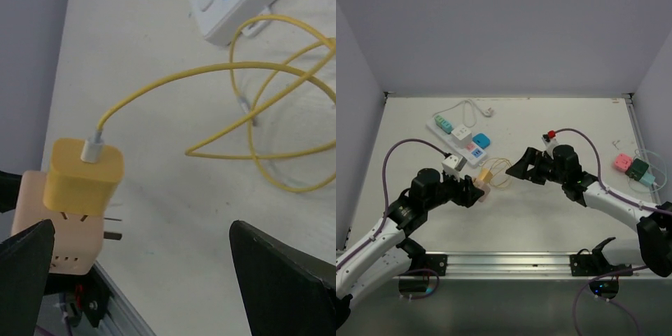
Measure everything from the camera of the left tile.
Prompt: gripper to the cube at (77,236): go left or go right?
Response: left

Prompt: Is the gripper's aim off the plug at (85,176) by no more than 1 cm? True or false?
Response: false

Prompt: From the fingertips, how far forward (along the gripper axis) is the plug at (85,176) (cm)?
Response: 4.0

Prompt: How far in the gripper's pointing direction does the cube at (77,236) lie beyond the fingertips (cm)?
Response: 2.7

